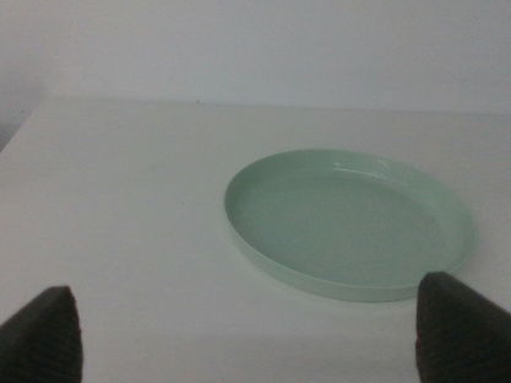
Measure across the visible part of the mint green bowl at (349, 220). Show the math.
Actual span ≈ 18.2 cm
Edge pixels: (224, 196), (469, 254)
Span in pixels = √((469 - 224)² + (254 - 196)²) = 252 px
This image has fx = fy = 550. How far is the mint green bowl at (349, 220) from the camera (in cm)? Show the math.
Distance from the camera = focal length × actual span / span in pixels = 550 × 18.2 / 252 = 39.7 cm
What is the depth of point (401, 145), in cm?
56.3
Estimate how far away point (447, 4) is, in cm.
57.5
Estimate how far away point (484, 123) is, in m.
0.623
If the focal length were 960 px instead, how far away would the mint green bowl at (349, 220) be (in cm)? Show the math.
Distance from the camera = focal length × actual span / span in pixels = 960 × 18.2 / 252 = 69.3 cm
